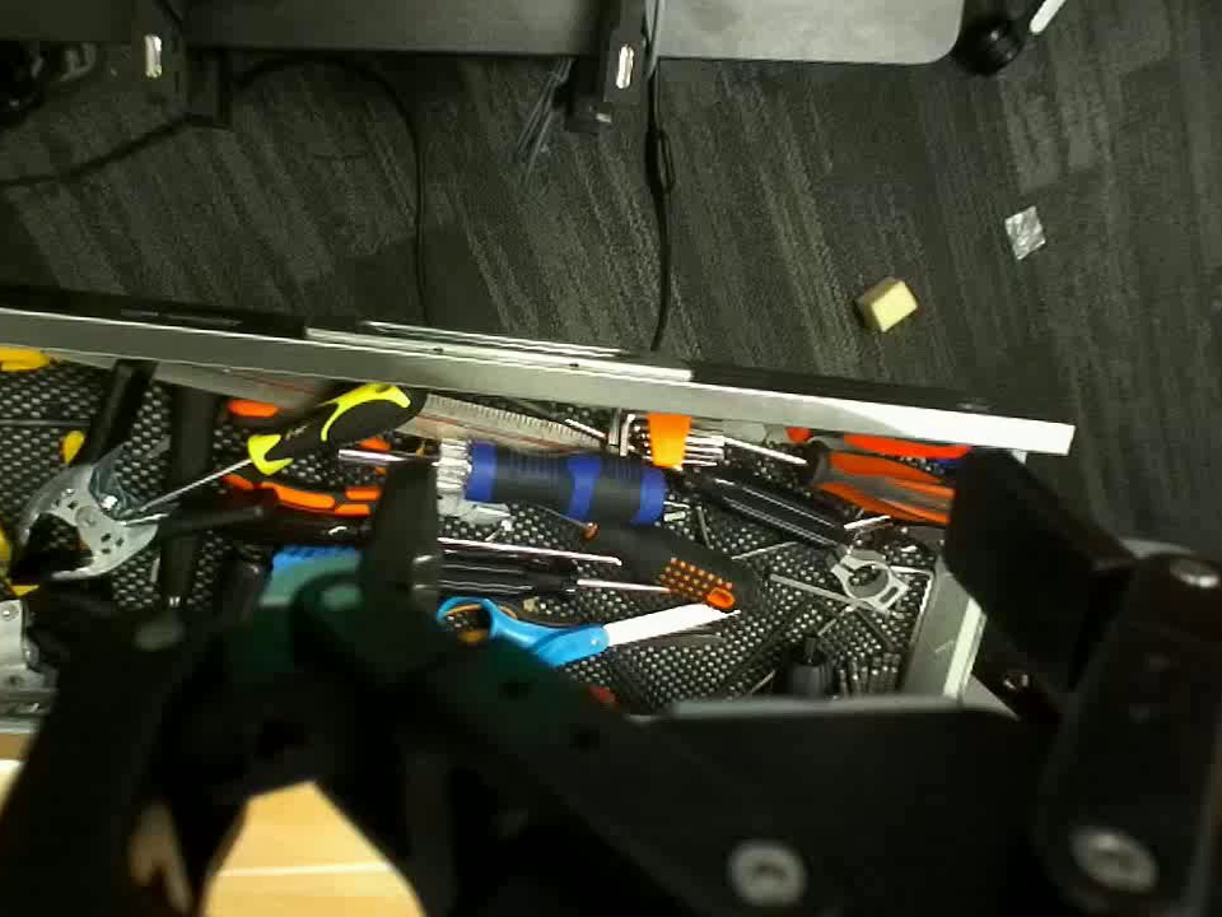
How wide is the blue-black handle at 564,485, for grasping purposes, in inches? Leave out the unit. 1.4
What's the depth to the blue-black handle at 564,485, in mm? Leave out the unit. 527
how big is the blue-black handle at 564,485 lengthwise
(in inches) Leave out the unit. 4.7
